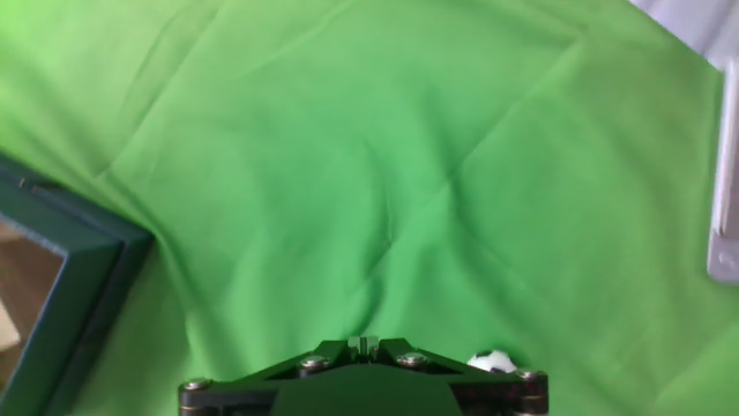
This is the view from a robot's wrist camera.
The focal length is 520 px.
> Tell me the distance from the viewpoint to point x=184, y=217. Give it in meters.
about 0.341 meters
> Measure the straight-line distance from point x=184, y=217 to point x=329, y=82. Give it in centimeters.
about 12.9 centimeters
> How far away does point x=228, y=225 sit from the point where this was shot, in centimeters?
about 33.9 centimeters
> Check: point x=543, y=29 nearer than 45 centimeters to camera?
yep
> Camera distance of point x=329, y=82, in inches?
about 12.8 inches
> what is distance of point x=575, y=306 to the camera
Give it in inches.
about 12.5 inches
